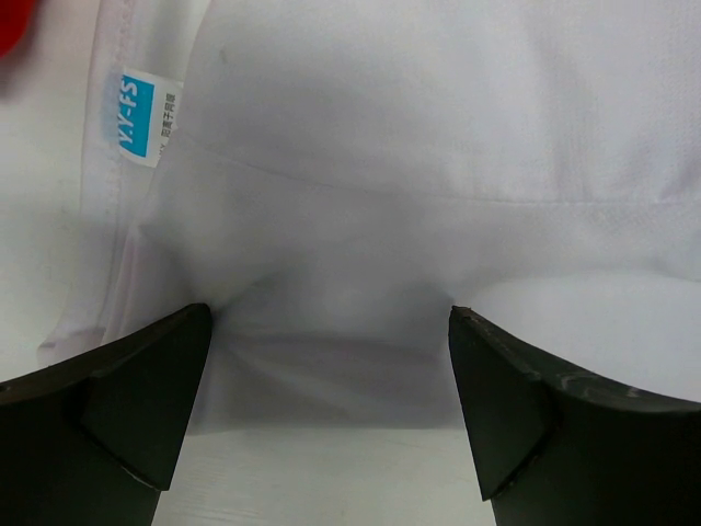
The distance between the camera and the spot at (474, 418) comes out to 12.1 cm.
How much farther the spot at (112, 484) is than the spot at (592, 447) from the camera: 2.7 cm.
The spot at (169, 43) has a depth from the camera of 11.8 cm.
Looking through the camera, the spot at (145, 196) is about 13.4 cm away.
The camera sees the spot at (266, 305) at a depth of 15.1 cm.
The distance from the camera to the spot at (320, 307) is 15.1 cm.
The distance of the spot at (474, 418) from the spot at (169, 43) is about 13.5 cm.
